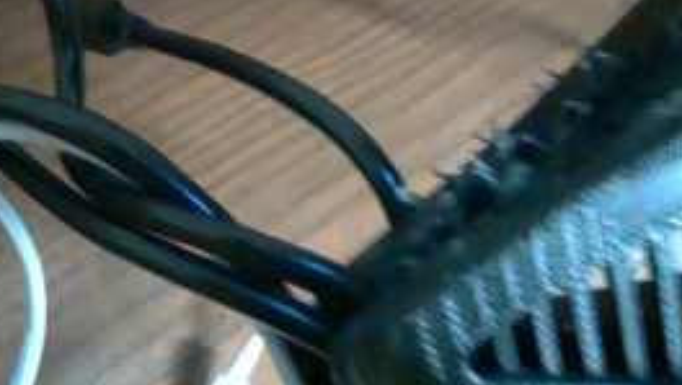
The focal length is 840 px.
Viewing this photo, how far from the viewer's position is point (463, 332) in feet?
0.29

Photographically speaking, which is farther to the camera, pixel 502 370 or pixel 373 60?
pixel 373 60

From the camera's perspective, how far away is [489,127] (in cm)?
27.9

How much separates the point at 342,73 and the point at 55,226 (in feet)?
0.31

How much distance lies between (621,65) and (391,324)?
3.7cm

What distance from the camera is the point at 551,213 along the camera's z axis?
8.3cm

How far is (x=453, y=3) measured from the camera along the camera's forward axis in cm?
27.2

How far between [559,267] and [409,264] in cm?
1.7

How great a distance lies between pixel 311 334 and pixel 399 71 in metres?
0.17

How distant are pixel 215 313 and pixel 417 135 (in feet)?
0.28

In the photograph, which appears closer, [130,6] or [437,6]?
[130,6]

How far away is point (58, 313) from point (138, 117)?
0.165 feet

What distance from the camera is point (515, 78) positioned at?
28.7 centimetres

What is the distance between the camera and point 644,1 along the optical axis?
99 mm

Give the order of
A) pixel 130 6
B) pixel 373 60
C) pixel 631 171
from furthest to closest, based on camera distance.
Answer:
pixel 373 60, pixel 130 6, pixel 631 171

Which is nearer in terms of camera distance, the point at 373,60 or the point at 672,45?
the point at 672,45

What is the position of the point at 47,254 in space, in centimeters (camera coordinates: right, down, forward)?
(-6.6, 1.4, 19.0)

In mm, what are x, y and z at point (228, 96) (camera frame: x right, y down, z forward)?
(-29, -25, 221)

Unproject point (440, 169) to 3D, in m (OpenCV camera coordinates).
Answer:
(0.031, -0.007, 0.264)

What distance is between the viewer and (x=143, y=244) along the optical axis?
4.18 inches

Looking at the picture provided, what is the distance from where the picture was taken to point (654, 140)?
0.08 m

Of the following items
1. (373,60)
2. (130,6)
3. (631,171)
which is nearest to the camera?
(631,171)

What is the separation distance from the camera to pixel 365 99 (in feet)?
0.81
